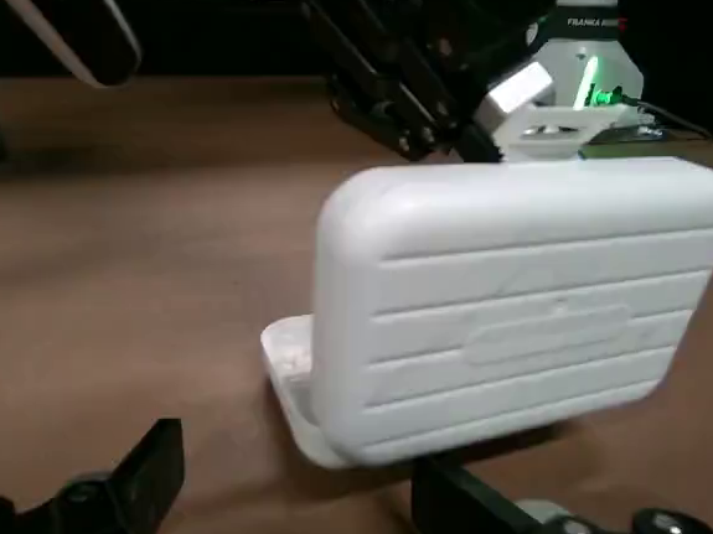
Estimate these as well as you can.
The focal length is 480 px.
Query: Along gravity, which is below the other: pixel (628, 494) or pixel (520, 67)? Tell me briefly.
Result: It's pixel (628, 494).
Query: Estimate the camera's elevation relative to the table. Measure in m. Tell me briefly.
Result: It's 0.129 meters up.
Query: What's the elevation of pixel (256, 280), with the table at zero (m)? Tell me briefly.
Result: It's 0.000 meters up.
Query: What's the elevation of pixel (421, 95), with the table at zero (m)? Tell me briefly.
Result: It's 0.109 meters up.
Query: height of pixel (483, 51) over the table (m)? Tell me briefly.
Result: Its height is 0.122 meters.
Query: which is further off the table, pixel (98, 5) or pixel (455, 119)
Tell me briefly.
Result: Pixel (98, 5) is higher.
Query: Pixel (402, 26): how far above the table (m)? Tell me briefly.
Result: It's 0.127 meters up.
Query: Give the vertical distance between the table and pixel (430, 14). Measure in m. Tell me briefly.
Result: It's 0.131 meters up.
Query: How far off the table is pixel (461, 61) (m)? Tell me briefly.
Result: It's 0.119 meters up.
